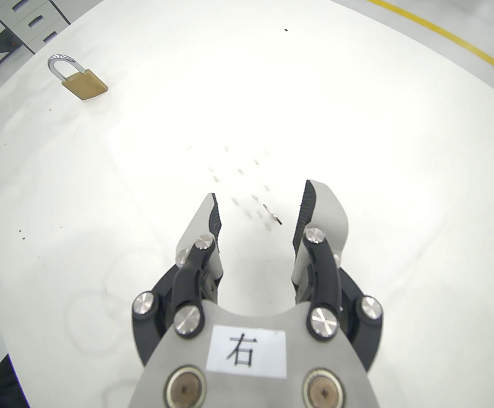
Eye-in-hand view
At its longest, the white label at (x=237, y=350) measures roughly 2.1 centimeters.
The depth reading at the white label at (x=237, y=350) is 5.0 centimeters.
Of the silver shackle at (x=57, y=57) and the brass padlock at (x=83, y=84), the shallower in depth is the silver shackle.
